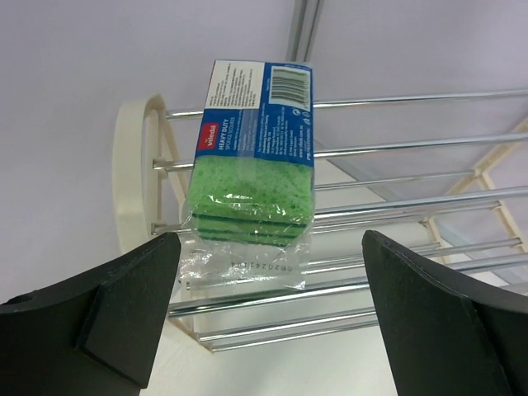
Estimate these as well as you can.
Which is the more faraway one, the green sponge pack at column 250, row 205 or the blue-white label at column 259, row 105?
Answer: The blue-white label.
